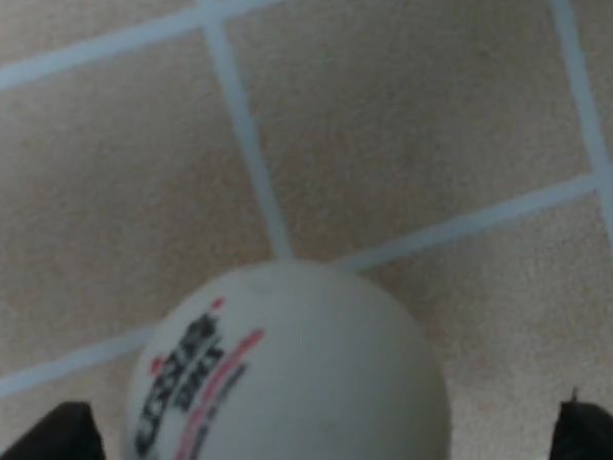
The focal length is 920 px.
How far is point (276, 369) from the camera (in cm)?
9.8
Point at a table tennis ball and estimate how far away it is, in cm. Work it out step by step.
Pixel: (288, 435)
Opposite edges: (125, 429), (449, 429)
Span in pixels = 449 - 125 = 324 px
Physical span ~ 3.7 cm
Depth = focal length * physical span / span in pixels = 920 * 3.7 / 324 = 10.5 cm
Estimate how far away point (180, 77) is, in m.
0.127
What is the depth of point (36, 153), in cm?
12.6
